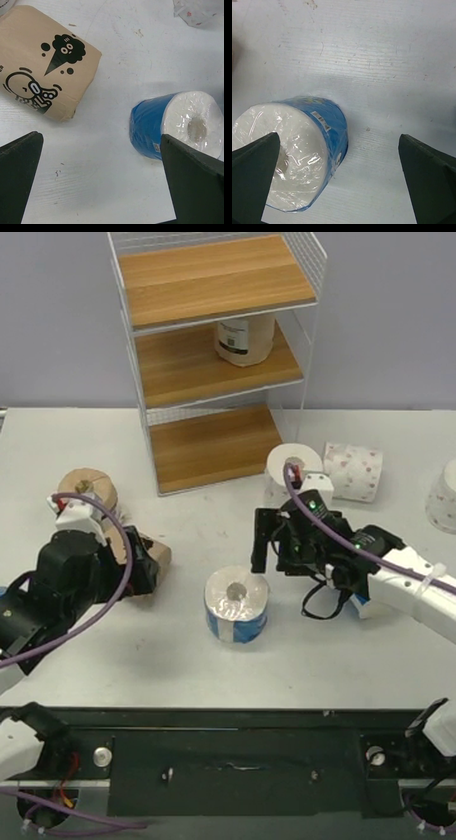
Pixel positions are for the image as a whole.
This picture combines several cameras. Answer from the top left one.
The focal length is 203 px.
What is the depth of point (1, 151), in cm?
10.1
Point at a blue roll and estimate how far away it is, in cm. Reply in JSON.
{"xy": [177, 123], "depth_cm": 26.5}
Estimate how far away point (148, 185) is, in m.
0.362
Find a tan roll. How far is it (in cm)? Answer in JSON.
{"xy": [38, 70], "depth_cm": 21.5}
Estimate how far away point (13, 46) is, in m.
0.207
